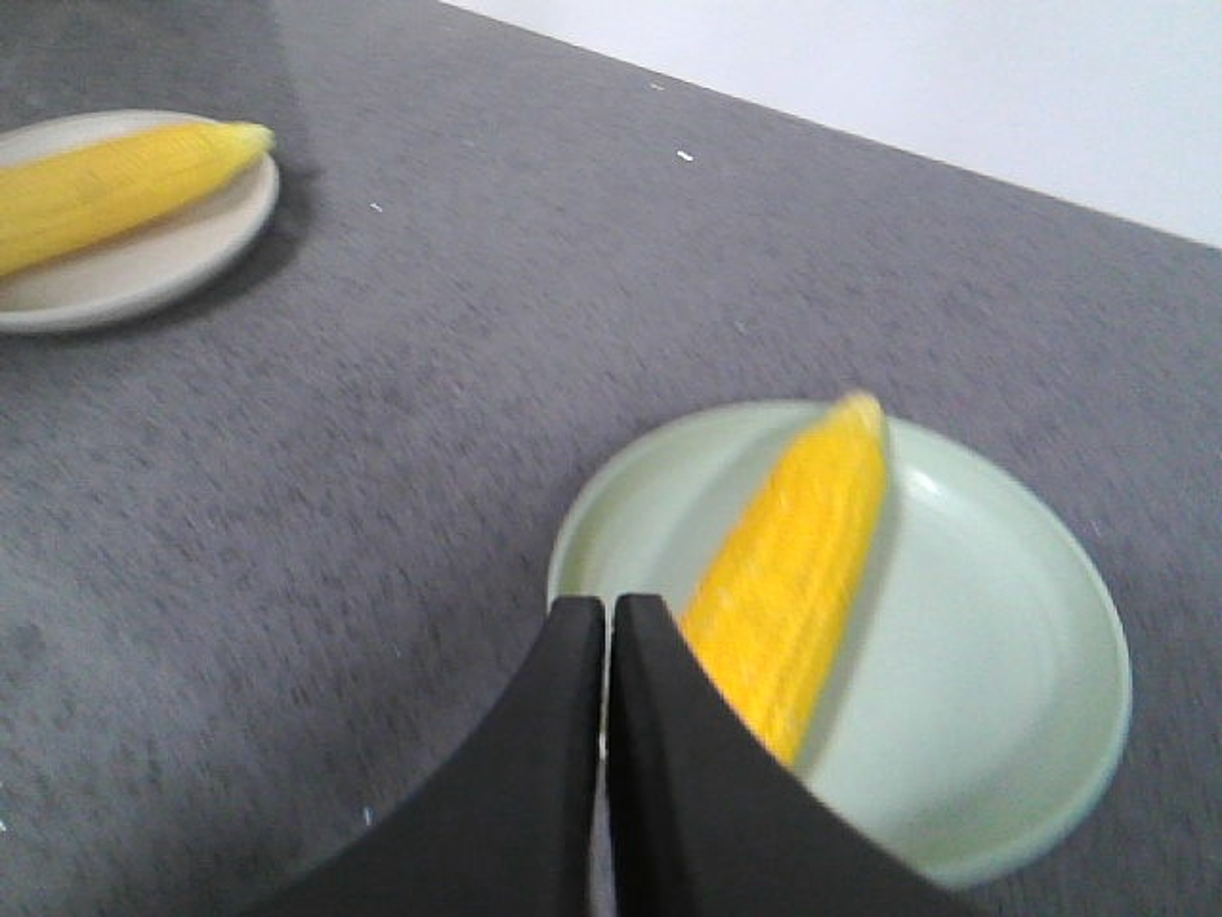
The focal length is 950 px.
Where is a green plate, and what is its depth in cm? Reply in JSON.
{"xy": [969, 730], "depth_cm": 31.4}
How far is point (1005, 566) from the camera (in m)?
0.355
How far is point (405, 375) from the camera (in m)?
0.437
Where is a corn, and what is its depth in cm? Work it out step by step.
Position in the image: (766, 619)
Edge pixels: (727, 539), (855, 589)
Apparent span = sqrt((855 - 727)^2 + (589 - 539)^2) = 137 px
True span: about 4.4 cm
Depth = focal length * true span / apparent span = 950 * 4.4 / 137 = 30.5 cm
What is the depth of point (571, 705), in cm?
8.9
